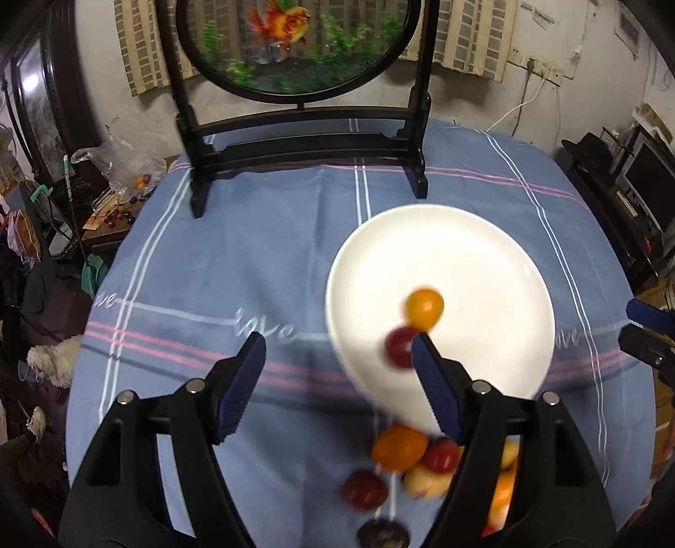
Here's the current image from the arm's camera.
Which is nearest the camera out of the spot at pixel (319, 72) and the spot at pixel (137, 358)?
Answer:
spot at pixel (137, 358)
Which is nearest the camera out of the spot at pixel (277, 436) and the spot at pixel (379, 166)?
Answer:
spot at pixel (277, 436)
Which is nearest the camera out of the spot at pixel (202, 360) and the spot at pixel (417, 80)?
Answer:
spot at pixel (202, 360)
